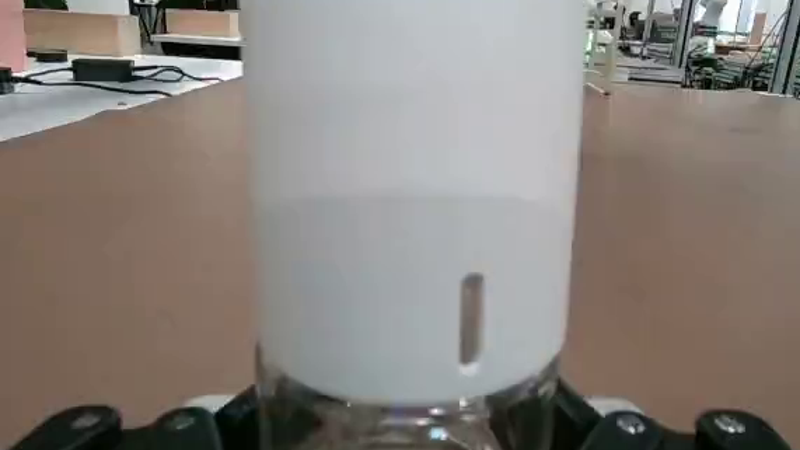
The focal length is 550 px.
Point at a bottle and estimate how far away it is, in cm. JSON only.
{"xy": [415, 167], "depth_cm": 8.2}
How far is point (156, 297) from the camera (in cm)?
24.4
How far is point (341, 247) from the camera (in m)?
0.09
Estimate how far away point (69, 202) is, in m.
0.35
